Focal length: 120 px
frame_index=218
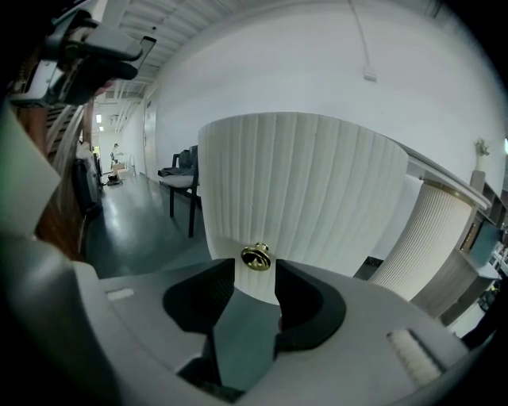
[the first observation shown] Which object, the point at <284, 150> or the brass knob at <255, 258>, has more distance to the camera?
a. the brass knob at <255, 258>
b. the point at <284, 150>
a
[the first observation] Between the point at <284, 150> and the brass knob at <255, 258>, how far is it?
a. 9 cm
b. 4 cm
a
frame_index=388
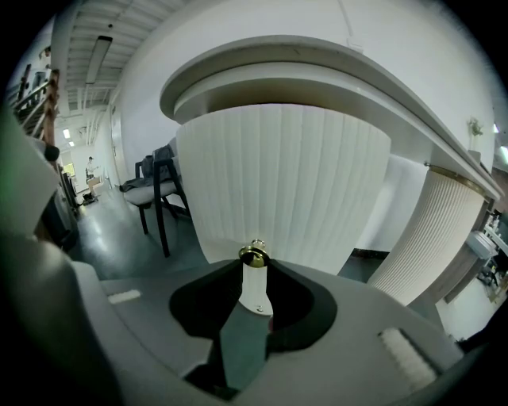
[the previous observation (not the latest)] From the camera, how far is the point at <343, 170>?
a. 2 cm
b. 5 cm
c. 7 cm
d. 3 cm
c
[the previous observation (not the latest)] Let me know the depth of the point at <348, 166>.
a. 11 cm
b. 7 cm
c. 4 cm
b
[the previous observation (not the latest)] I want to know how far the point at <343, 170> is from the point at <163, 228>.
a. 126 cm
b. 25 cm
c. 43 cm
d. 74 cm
a
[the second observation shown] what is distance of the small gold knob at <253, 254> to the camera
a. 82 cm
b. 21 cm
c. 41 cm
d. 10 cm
d
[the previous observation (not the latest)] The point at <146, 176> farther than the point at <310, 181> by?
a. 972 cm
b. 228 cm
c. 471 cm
b
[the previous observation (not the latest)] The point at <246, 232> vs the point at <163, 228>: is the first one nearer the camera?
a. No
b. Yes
b
